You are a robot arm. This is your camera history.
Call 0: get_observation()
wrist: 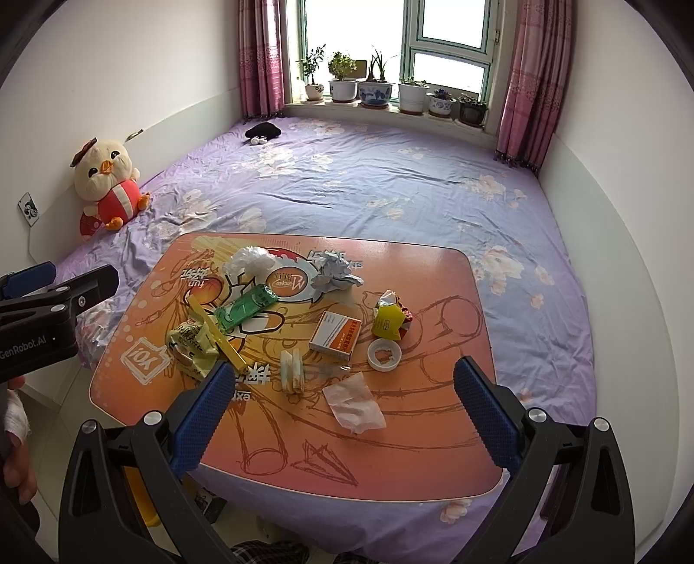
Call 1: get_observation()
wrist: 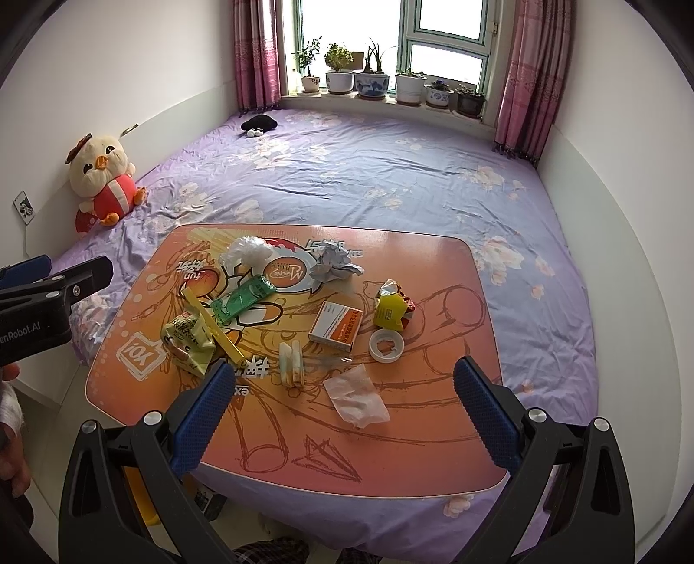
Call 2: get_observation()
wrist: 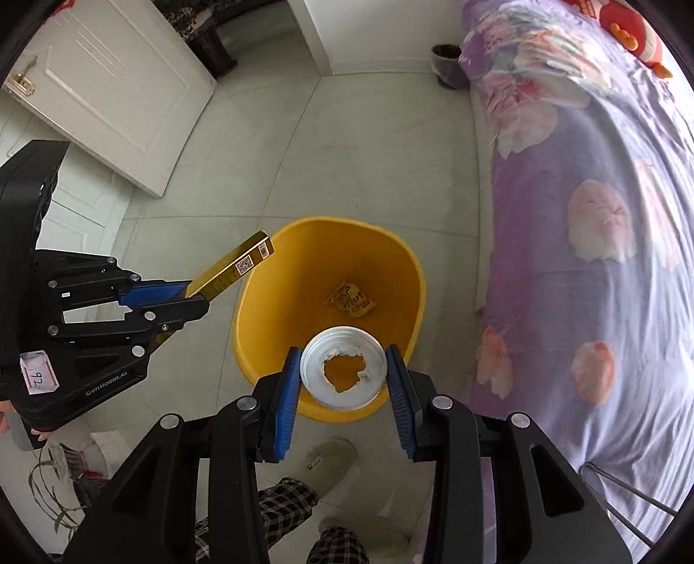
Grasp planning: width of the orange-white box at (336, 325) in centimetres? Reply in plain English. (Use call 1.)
Probably around 5.0 cm.
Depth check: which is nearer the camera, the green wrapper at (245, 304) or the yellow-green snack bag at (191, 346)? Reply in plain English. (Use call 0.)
The yellow-green snack bag is closer.
